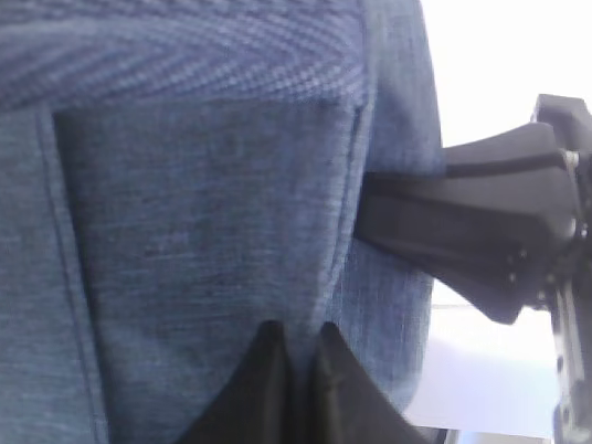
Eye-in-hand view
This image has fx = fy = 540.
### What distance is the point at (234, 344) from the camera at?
13.0 centimeters

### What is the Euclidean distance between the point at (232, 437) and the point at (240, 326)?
5.4 centimeters

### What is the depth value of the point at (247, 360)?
9.9 centimeters

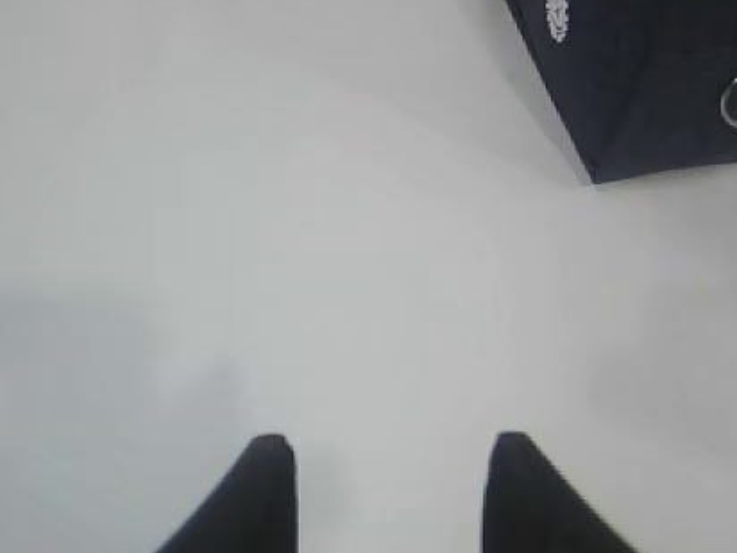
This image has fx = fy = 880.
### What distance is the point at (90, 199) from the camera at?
44.2 centimeters

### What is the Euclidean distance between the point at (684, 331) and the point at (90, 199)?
29.0 centimeters

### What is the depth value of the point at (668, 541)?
33.3 centimeters

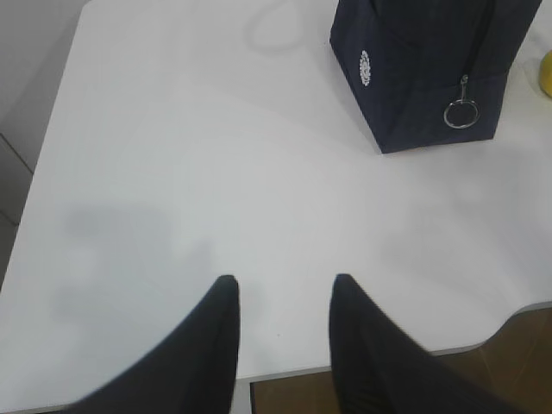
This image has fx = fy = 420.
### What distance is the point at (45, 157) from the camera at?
45.2 centimeters

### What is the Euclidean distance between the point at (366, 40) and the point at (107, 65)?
32.5 centimeters

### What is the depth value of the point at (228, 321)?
9.7 centimeters

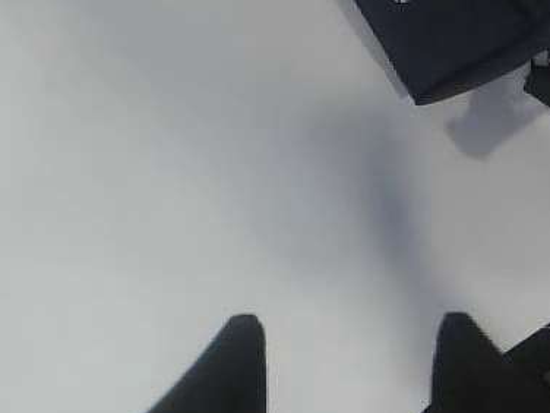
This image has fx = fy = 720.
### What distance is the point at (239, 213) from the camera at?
42.0 centimeters

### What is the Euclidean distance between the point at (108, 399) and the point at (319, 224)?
14.9 centimeters

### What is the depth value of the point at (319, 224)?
42.5 centimeters

